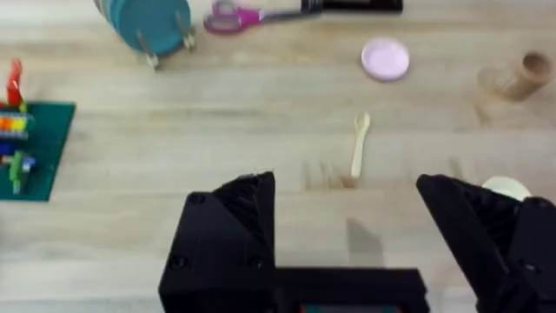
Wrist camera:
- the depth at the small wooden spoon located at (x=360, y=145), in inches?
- 18.9 inches
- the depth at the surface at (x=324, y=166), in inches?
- 18.5 inches
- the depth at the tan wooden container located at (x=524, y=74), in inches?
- 18.4 inches
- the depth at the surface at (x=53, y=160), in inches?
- 18.3 inches
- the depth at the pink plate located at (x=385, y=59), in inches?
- 20.9 inches
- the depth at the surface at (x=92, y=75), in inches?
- 20.5 inches
